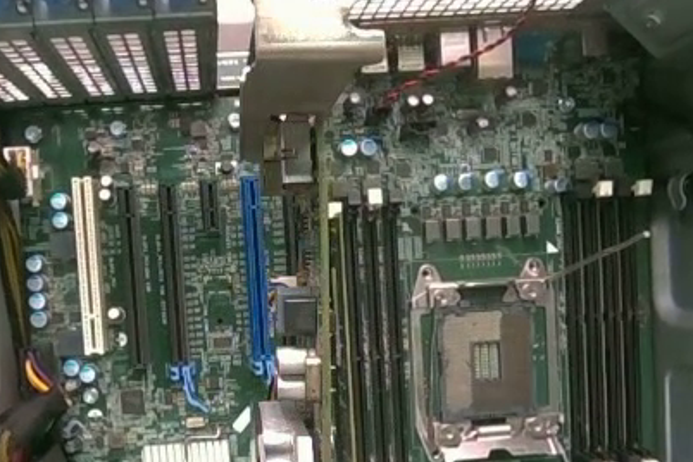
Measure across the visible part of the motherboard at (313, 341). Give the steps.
True span ≈ 30.4 cm
Edge pixels: (57, 364), (646, 312)
Span in pixels = √((646 - 57)² + (364 - 312)²) = 591 px
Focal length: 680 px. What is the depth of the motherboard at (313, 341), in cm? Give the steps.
Distance = focal length · true span / span in pixels = 680 · 30.4 / 591 = 35.0 cm
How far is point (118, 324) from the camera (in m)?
0.339
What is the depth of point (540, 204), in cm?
34.7
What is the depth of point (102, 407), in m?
0.341
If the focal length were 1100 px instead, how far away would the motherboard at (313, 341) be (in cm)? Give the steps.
Distance = focal length · true span / span in pixels = 1100 · 30.4 / 591 = 56.6 cm
